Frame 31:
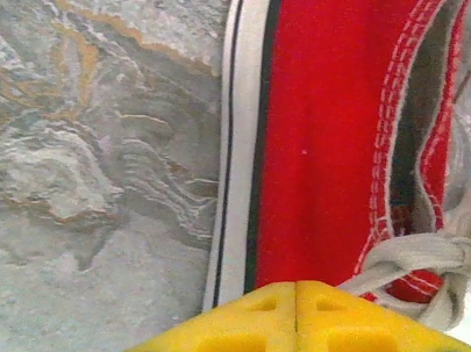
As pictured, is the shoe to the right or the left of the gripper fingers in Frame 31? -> right
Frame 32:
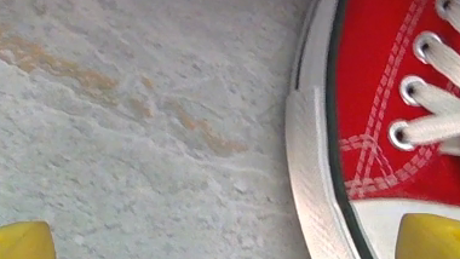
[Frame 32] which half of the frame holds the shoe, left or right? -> right
